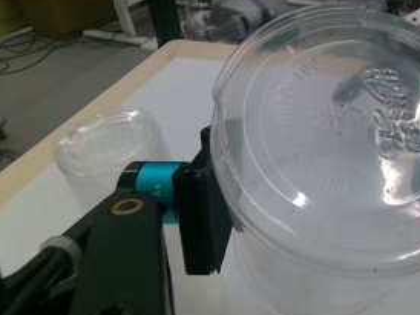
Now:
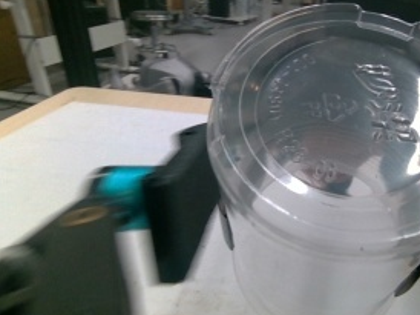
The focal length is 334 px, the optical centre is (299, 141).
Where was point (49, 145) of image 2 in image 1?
[169, 99]
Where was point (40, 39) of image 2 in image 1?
out of view
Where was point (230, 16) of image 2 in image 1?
out of view
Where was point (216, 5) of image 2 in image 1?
out of view
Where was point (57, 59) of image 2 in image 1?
out of view
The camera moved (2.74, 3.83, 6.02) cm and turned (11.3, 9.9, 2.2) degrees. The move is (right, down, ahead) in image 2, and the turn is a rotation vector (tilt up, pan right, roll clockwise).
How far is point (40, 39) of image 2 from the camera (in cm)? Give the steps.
Same point in image 1: out of view, so can't triangulate
Estimated depth ≈ 176.1 cm
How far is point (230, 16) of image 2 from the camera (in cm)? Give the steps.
Same point in image 1: out of view, so can't triangulate
Estimated depth ≈ 463.9 cm
